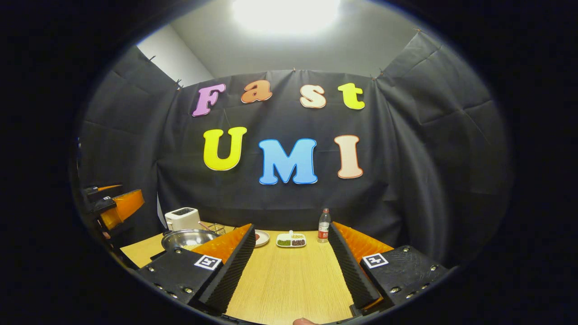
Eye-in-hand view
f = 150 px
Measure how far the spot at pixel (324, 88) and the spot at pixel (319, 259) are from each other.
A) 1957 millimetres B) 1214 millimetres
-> B
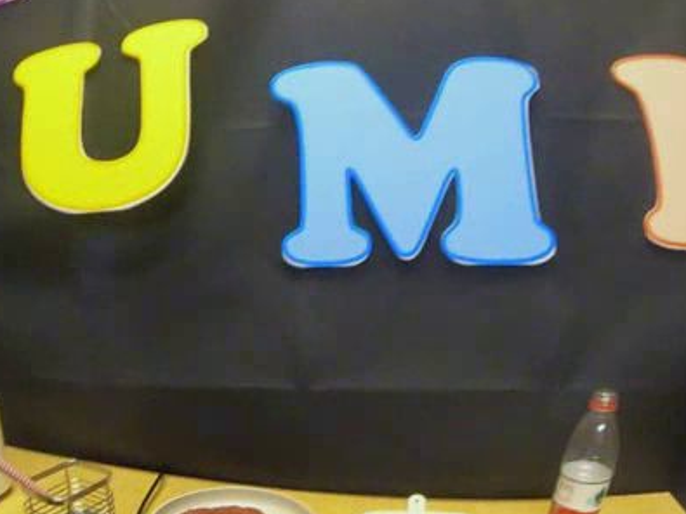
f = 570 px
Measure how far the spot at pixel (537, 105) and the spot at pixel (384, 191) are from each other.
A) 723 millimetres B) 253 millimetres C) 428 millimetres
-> B
